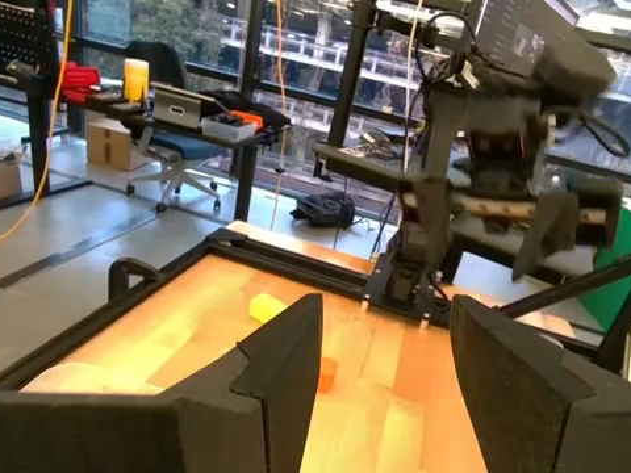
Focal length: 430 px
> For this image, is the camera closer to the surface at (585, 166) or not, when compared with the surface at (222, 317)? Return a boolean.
false
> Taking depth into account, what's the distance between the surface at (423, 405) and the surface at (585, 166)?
3.21 metres
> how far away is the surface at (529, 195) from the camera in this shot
0.36 metres
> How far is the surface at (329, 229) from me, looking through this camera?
3.16 metres
